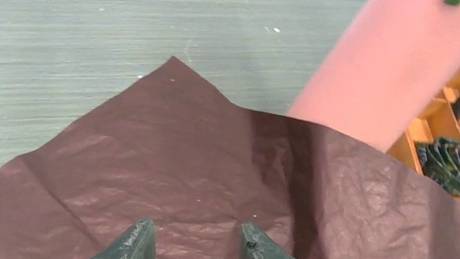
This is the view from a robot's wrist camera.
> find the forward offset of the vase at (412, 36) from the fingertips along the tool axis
around 200 mm
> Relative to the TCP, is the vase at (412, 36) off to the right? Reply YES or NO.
YES
